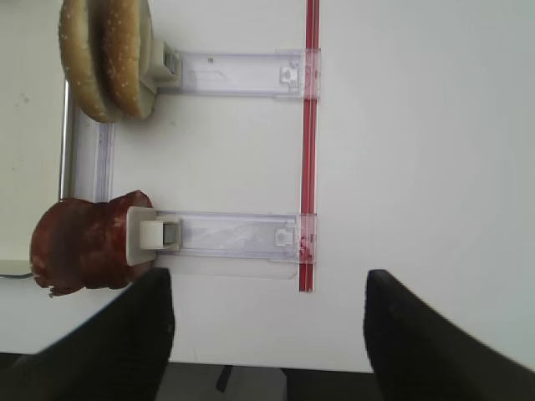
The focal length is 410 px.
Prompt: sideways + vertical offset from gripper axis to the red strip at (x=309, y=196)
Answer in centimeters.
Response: right by 3.3 cm; down by 5.0 cm

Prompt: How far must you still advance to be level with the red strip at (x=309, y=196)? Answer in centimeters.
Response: 19.6 cm

